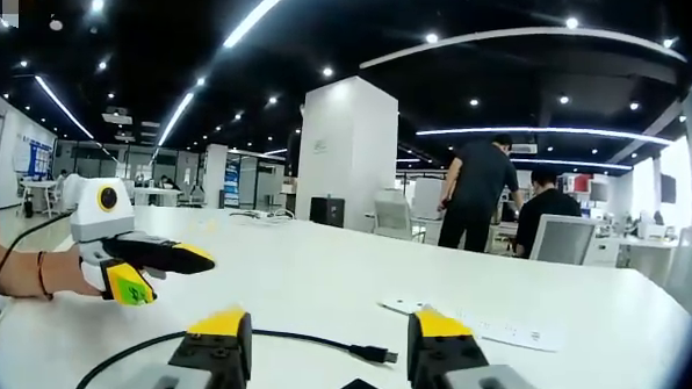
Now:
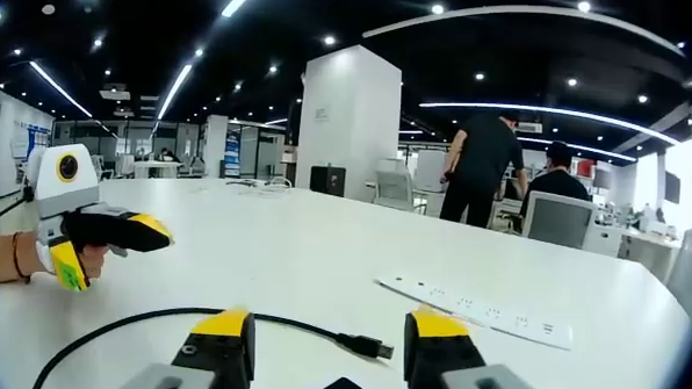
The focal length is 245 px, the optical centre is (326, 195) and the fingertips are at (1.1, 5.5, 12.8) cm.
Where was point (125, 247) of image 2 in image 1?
[167, 270]
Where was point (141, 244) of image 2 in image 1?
[185, 268]
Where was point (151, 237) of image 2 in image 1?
[196, 262]
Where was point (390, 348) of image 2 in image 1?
[395, 354]
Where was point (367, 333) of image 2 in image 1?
[374, 344]
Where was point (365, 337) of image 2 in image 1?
[373, 346]
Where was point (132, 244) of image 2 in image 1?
[176, 267]
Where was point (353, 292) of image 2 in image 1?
[358, 312]
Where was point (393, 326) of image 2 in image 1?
[395, 339]
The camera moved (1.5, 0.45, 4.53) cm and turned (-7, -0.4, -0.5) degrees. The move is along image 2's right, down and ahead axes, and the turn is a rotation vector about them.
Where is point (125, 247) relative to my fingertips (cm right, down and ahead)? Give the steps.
Same point in image 1: (167, 270)
Lens distortion: too large to triangulate
Depth ~ 15.3 cm
Right of the camera ~ -17.1 cm
Down from the camera ~ 4.5 cm
Offset = (right, down, depth) - fingertips = (-17.1, 4.5, 15.3) - (1.1, 5.5, 12.8) = (-18.2, -1.0, 2.5) cm
Between the fingers? no
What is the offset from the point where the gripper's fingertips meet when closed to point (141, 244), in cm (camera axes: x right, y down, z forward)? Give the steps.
Same point in image 1: (185, 268)
Lens distortion: too large to triangulate
Depth ~ 14.9 cm
Right of the camera ~ -14.6 cm
Down from the camera ~ 3.9 cm
Offset = (right, down, depth) - fingertips = (-14.6, 3.9, 14.9) - (1.1, 5.5, 12.8) = (-15.7, -1.6, 2.1) cm
Between the fingers? no
